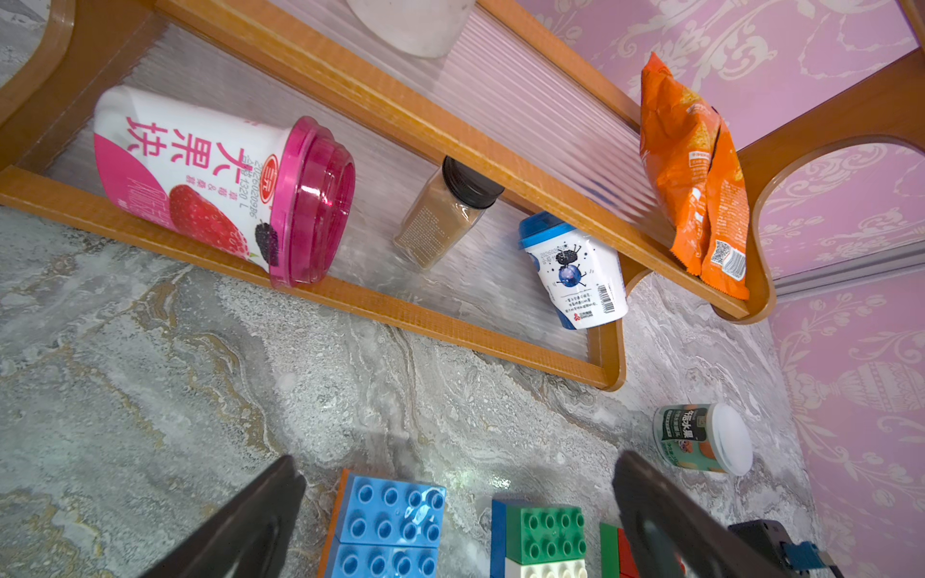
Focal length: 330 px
Question: So which is further, the blue block @ x=390, y=512 or the pink-lidded cup?
Answer: The more distant is the blue block.

